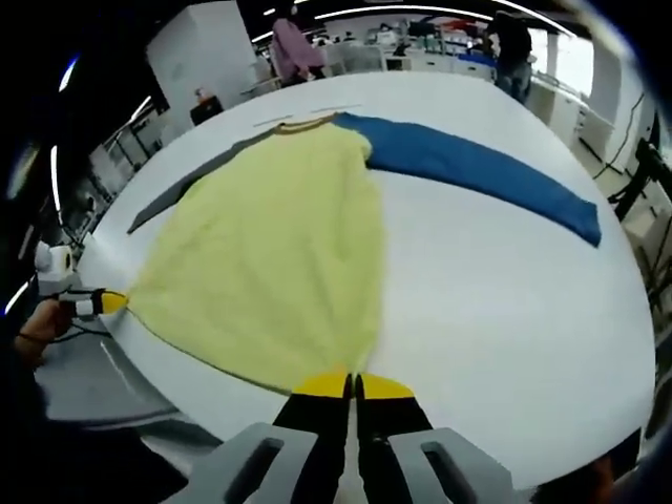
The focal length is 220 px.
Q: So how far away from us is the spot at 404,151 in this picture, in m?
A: 0.236
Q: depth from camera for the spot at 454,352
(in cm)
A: 12.9
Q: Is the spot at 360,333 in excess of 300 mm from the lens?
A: no
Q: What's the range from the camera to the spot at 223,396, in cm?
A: 13.8
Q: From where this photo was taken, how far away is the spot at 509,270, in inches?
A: 5.7
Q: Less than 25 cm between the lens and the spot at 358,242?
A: yes
